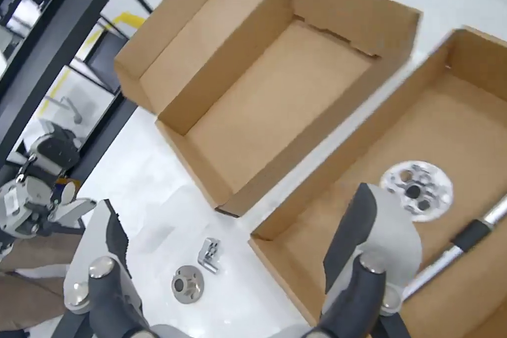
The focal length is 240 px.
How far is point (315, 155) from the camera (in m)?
0.334
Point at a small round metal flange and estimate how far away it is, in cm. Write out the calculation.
Position in the image: (184, 284)
Edges: (187, 265), (187, 303)
Apparent span = 303 - 265 = 38 px
True span ~ 5.4 cm
Depth = focal length * true span / apparent span = 240 * 5.4 / 38 = 34.1 cm
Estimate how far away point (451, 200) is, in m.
0.243
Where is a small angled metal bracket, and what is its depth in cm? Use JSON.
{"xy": [211, 255], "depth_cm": 35.8}
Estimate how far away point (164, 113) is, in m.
0.405
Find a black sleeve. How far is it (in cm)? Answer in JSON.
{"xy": [471, 236], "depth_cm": 22.9}
